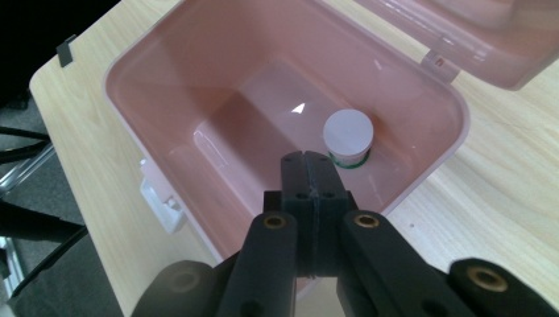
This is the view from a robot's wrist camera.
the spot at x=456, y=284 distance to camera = 6 centimetres.
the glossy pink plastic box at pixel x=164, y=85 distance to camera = 26 centimetres.
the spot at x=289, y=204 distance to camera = 8 centimetres.
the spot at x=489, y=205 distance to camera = 24 centimetres.
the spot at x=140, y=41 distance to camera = 22 centimetres.
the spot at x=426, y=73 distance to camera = 18 centimetres.
